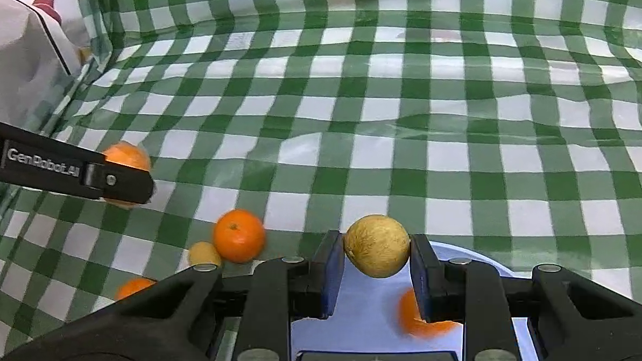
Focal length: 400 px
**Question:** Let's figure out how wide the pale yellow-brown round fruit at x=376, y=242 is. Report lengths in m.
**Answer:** I'd put it at 0.021 metres.

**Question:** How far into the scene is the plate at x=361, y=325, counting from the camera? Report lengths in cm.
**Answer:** I'd say 23.1 centimetres.

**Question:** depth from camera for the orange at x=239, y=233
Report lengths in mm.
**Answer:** The camera is 261 millimetres from the orange at x=239, y=233.

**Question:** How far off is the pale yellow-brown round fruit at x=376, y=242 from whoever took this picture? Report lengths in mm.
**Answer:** Approximately 134 millimetres.

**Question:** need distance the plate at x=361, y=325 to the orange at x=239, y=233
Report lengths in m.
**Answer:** My estimate is 0.103 metres.

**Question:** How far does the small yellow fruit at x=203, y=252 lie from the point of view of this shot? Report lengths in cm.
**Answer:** The camera is 25.9 centimetres from the small yellow fruit at x=203, y=252.

